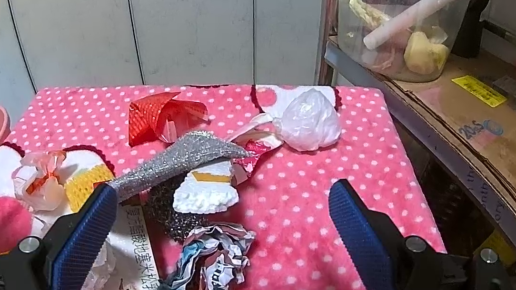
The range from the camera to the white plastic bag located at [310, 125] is 28.2 cm.
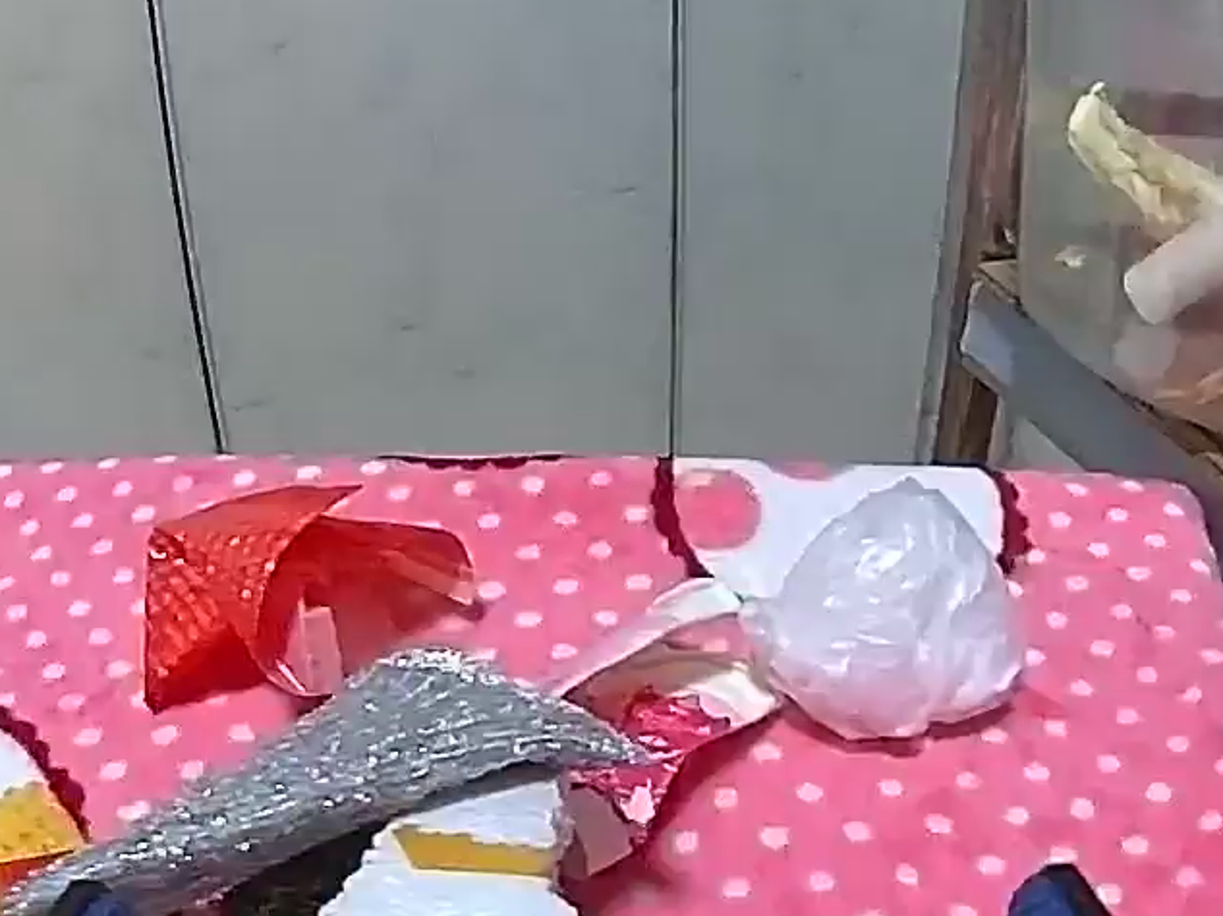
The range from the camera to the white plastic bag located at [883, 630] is 27.8 cm.
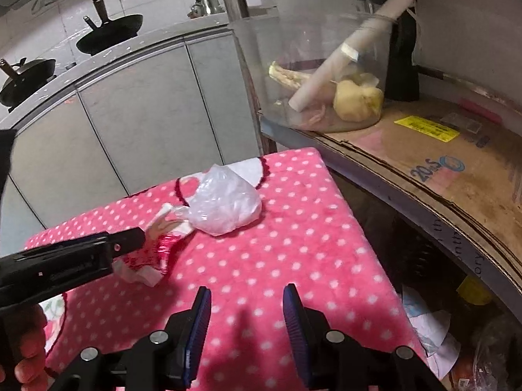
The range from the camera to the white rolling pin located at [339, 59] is 24.5 cm.
